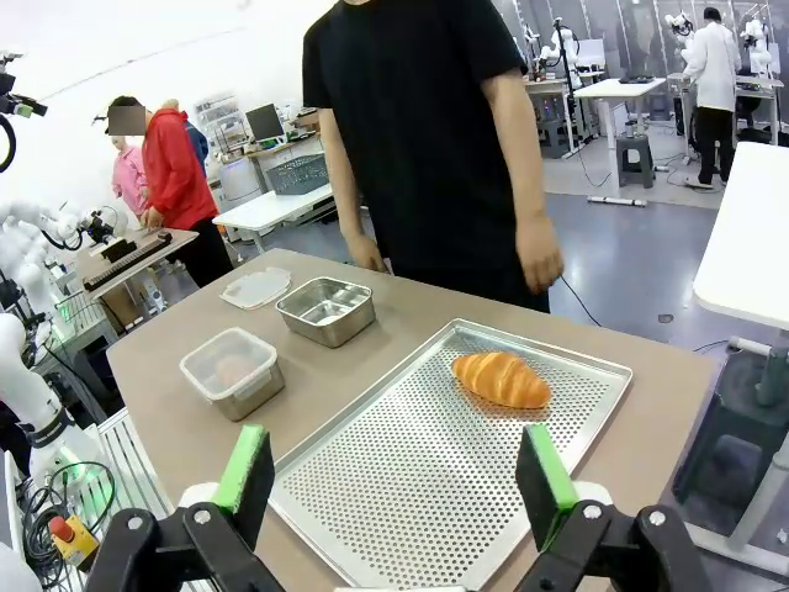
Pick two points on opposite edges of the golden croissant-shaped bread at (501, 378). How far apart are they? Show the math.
True size ≈ 6.3 cm
Edge pixels: (497, 403), (506, 353)
Size in pixels = √((506 - 497)² + (403 - 353)²) = 51 px
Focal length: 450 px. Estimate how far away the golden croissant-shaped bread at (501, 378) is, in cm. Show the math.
Depth = focal length × true size / size in pixels = 450 × 6.3 / 51 = 55.6 cm
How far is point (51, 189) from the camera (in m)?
2.950
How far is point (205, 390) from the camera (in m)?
0.631
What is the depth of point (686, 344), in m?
1.671
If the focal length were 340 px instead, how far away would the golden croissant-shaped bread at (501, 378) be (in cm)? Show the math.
Depth = focal length × true size / size in pixels = 340 × 6.3 / 51 = 42.0 cm
